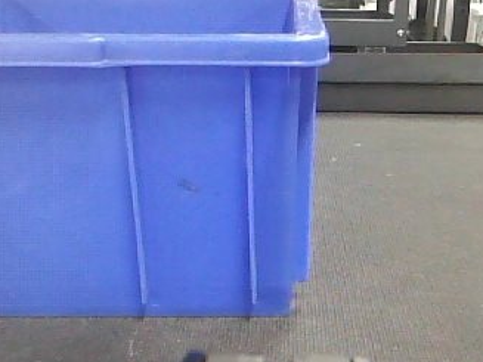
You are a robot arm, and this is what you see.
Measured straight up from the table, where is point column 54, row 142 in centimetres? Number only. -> 11.1
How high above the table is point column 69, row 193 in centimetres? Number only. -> 8.1
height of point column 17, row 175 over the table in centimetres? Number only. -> 9.1
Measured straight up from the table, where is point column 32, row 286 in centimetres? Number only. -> 2.1
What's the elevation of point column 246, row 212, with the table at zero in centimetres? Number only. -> 7.0
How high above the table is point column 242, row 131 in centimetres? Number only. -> 11.8
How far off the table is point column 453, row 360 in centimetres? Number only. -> 0.0
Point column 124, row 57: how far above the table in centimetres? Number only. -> 15.8
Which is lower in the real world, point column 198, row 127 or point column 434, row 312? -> point column 434, row 312
